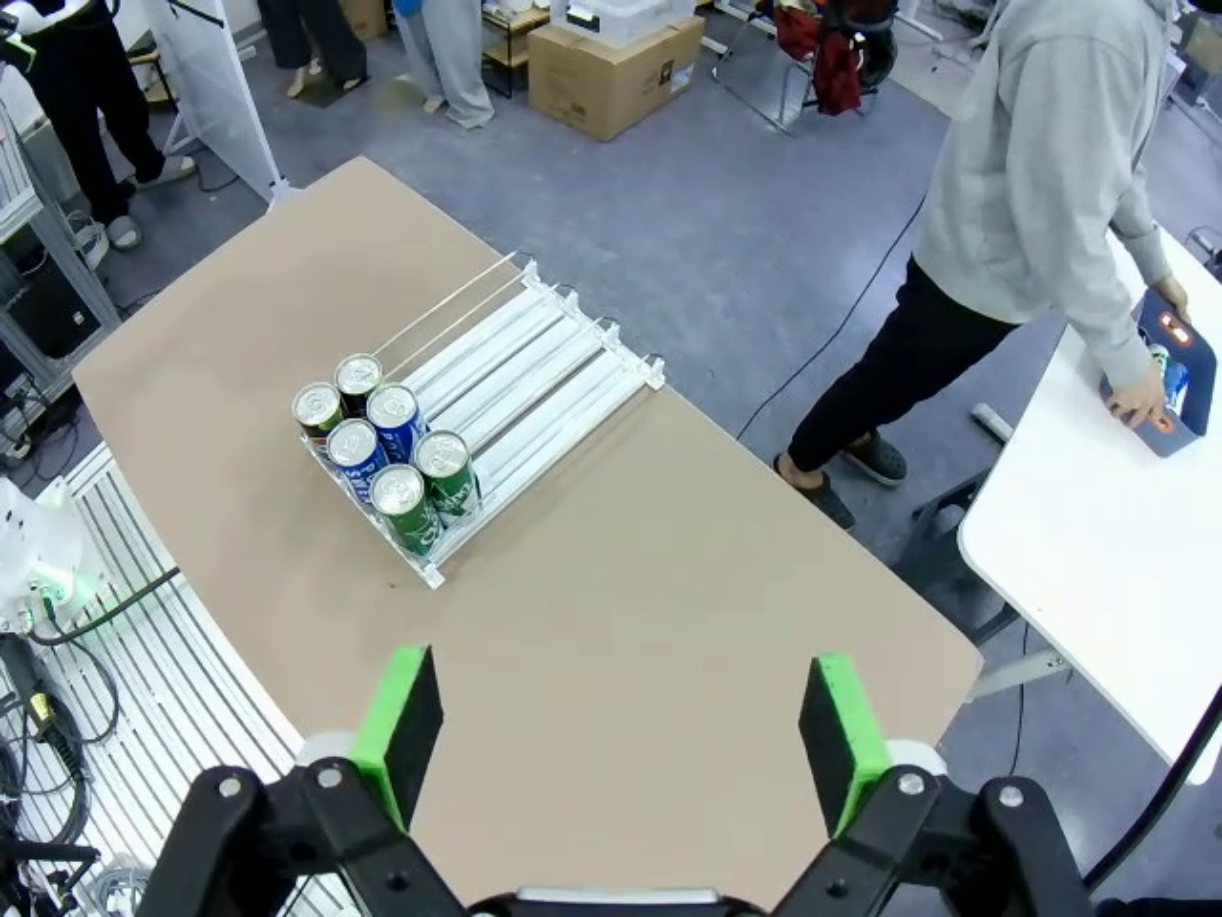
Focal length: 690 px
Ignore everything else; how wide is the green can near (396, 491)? About 0.045m.
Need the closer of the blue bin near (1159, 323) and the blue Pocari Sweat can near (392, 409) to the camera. The blue Pocari Sweat can.
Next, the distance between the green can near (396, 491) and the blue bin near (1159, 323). About 1.236m.
